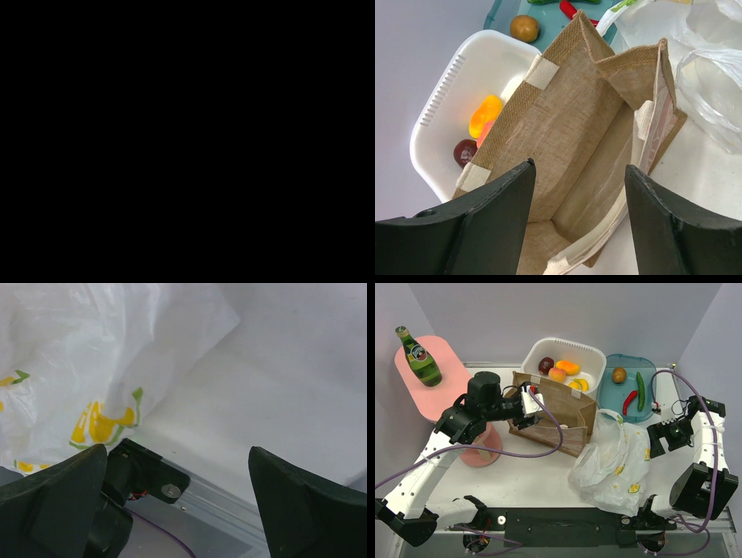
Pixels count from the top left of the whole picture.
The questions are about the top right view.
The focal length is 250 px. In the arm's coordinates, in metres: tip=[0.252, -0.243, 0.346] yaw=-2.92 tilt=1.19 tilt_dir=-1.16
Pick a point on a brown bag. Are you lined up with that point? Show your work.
Brown bag: at (574, 127)
Where the gripper would land, going straight down: (663, 195)
Offset right in the picture: about -0.109 m
Offset up in the picture: about 0.102 m
Picture right, in the arm's axes = (cos(yaw), sin(yaw)) = (cos(-2.92), sin(-2.92)) = (-0.976, -0.220)
Picture up, in the arm's axes = (-sin(yaw), cos(yaw)) = (0.220, -0.976)
Move = offset right * picture right + offset up * picture up = -0.109 * (-0.976, -0.220) + 0.102 * (0.220, -0.976) = (0.129, -0.076) m
Goal = tip + move = (0.252, -0.243) + (0.129, -0.076) = (0.381, -0.319) m
Length of the move = sqrt(0.129^2 + (-0.076)^2) = 0.150 m
Lined up (within 0.02 m)? 0.150 >= 0.02, so no
